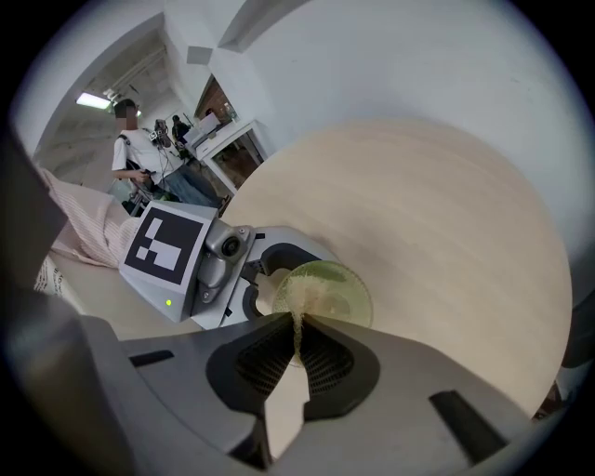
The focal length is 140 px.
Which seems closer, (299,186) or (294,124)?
(299,186)

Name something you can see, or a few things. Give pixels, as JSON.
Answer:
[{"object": "thin beige mesh scrubber", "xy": [297, 306]}]

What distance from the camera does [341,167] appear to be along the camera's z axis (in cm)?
29.6

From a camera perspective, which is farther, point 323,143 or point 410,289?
point 323,143

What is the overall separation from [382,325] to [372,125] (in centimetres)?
54.5

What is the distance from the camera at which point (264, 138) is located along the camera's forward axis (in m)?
1.105

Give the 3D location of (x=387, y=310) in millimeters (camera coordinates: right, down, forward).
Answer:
(115, 94, 153)

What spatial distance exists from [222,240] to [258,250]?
0.130 ft

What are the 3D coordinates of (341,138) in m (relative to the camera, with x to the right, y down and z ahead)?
(0.128, -0.297, 0.357)

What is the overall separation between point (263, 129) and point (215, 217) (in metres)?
1.409

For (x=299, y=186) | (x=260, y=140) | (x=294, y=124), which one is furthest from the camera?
(x=260, y=140)

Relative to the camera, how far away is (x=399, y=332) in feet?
0.443

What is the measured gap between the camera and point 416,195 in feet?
0.673

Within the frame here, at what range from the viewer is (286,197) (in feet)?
1.005

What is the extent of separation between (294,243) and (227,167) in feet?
9.017

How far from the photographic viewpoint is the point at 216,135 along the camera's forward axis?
3.616 feet

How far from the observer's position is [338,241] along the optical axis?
220 millimetres

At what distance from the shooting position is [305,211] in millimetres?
271
